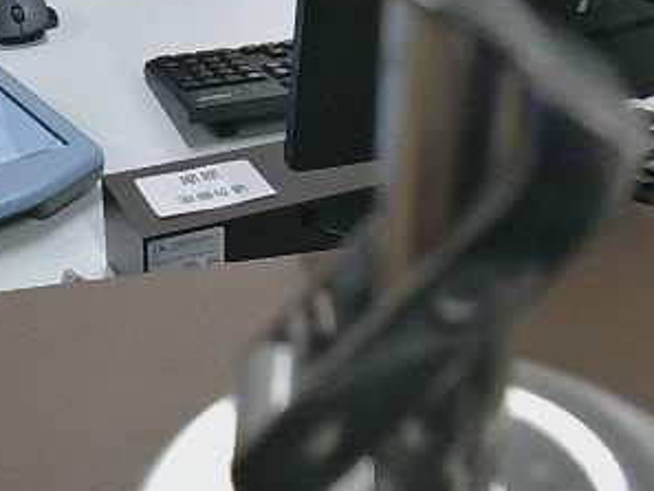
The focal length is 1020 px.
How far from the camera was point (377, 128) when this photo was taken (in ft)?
1.85

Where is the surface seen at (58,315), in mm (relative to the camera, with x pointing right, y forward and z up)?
(-127, 476, -33)

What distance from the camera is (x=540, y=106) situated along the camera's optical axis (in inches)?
5.32

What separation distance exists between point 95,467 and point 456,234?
29.3 centimetres

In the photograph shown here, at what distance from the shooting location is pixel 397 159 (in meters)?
0.15

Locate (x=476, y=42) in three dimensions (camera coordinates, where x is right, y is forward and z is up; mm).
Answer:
(20, 137, 27)

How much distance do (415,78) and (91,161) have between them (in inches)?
24.43

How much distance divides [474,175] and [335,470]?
0.164 feet

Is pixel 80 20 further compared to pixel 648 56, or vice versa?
pixel 80 20

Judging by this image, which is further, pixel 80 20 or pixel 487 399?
pixel 80 20

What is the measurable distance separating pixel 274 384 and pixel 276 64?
0.76 meters

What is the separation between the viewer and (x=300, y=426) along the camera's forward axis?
0.15 metres

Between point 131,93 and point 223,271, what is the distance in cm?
42.5

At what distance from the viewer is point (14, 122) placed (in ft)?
2.56

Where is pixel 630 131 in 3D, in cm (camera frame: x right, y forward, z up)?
(4.0, 13.7, 1.5)

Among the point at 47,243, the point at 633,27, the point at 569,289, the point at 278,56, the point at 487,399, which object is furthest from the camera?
the point at 278,56

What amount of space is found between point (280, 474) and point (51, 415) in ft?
0.95

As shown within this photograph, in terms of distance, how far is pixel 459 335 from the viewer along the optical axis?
0.15 m

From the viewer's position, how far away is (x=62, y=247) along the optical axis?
27.31 inches

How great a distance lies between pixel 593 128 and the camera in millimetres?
135

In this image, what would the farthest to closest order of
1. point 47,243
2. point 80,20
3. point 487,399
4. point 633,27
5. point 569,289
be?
1. point 80,20
2. point 47,243
3. point 633,27
4. point 569,289
5. point 487,399

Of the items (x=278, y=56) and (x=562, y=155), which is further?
(x=278, y=56)

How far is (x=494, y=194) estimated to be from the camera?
140 millimetres
